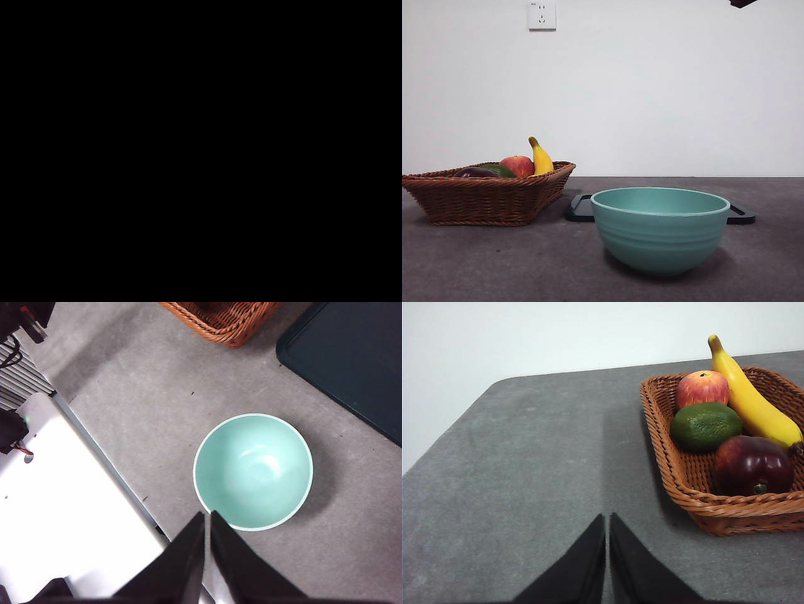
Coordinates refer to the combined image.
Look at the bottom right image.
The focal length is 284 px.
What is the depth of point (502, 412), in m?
0.530
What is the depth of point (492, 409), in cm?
55.3
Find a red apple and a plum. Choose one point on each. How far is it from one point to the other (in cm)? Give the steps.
Red apple: pixel (702, 388), depth: about 36.1 cm
Plum: pixel (752, 465), depth: about 24.6 cm
Offset in the image plane: about 9.4 cm
Depth offset = 36.1 - 24.6 = 11.5 cm
Distance = sqrt(offset in the image plane^2 + depth offset^2) = sqrt(9.4^2 + 11.5^2) = 14.9 cm
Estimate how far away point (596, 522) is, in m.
0.111
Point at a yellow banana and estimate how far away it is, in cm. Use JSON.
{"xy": [754, 402], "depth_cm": 35.4}
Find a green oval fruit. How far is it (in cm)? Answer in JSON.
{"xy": [706, 425], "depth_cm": 31.4}
